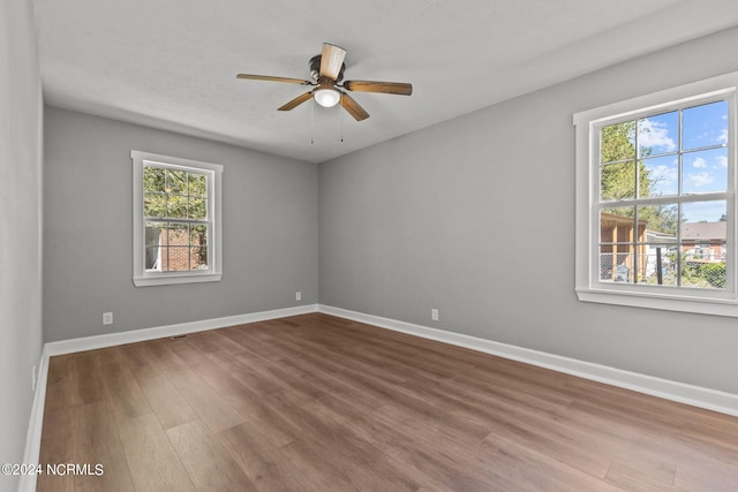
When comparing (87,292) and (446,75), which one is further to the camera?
(87,292)

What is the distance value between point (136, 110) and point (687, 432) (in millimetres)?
5414

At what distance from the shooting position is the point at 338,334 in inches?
168

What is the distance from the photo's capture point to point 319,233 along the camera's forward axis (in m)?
5.82

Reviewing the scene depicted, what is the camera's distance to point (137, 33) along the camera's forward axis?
2.34m

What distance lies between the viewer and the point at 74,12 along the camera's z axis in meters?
2.12

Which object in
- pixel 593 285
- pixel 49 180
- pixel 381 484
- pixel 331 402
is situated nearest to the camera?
pixel 381 484

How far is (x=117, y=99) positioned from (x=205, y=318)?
9.11 ft

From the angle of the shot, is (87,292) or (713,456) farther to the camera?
(87,292)

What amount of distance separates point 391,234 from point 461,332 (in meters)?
1.61

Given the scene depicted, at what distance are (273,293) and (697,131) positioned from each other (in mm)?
5108

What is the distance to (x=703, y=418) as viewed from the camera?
2176mm

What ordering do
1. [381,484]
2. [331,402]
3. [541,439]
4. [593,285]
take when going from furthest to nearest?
[593,285] > [331,402] > [541,439] > [381,484]

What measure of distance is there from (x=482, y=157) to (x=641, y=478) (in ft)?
9.45

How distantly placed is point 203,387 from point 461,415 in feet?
6.60

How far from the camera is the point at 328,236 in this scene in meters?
5.66

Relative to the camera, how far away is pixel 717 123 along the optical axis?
7.77 ft

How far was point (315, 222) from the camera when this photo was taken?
582cm

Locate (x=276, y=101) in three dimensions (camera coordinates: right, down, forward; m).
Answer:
(-0.96, -1.49, 3.40)

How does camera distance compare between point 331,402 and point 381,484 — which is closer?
point 381,484

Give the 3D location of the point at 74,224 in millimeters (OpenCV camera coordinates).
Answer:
(-3216, -239, 3598)

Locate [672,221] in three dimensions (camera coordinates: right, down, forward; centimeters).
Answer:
(235, -19, 255)

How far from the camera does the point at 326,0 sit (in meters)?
2.03
